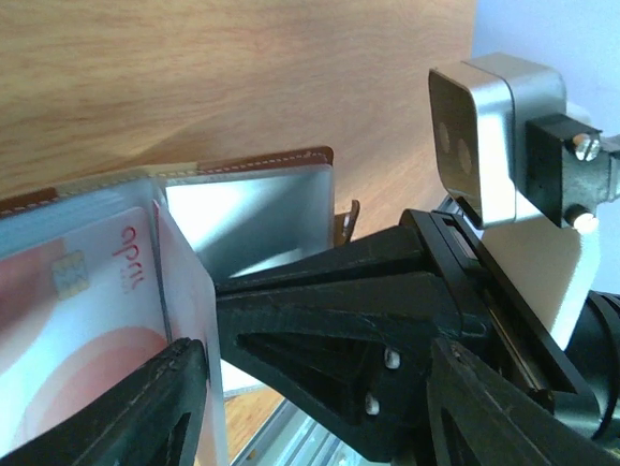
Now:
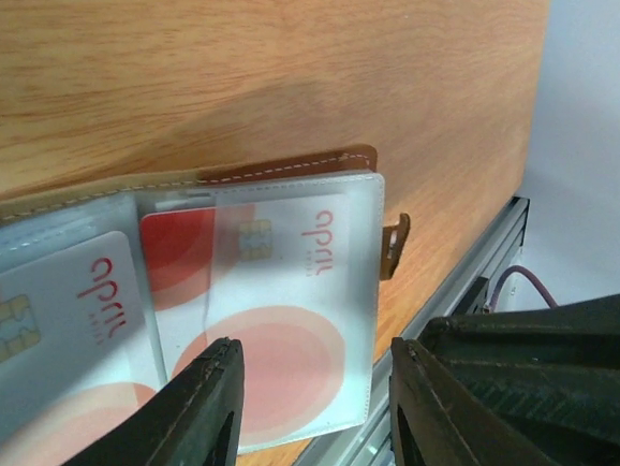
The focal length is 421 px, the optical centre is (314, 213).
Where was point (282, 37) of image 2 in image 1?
[256, 58]
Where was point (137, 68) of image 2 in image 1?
[154, 84]
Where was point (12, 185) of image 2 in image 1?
[70, 171]
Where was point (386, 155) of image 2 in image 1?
[340, 152]
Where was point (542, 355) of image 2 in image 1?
moved
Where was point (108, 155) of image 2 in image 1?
[133, 150]
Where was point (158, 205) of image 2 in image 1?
[168, 189]
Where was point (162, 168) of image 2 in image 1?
[169, 160]
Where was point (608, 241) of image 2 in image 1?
hidden
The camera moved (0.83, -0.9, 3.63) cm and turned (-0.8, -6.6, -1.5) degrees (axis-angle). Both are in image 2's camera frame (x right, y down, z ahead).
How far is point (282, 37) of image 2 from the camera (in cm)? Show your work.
Match in image 1: (256, 58)
Lens distortion: small
Without the rotation = (256, 58) rotated by (0.8, 6.6, 1.5) degrees = (309, 52)
Shift in x = 309 − 282 = 27 px
Pixels from centre = 309 − 314 = -5 px
Depth = (focal length × move right − pixels from centre × move ahead) / shift = (421 × 0.83 − (-5) × 3.63) / 27 = (349.43 − (-18.15)) / 27 = 367.58 / 27 = 13.6 cm
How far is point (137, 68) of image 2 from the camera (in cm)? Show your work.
Match in image 1: (154, 84)
Lens distortion: small
Without the rotation = (154, 84) rotated by (0.8, 6.6, 1.5) degrees = (210, 79)
Shift in x = 210 − 137 = 73 px
Pixels from centre = 210 − 314 = -104 px
Depth = (focal length × move right − pixels from centre × move ahead) / shift = (421 × 0.83 − (-104) × 3.63) / 73 = (349.43 − (-377.52)) / 73 = 726.95 / 73 = 10.0 cm
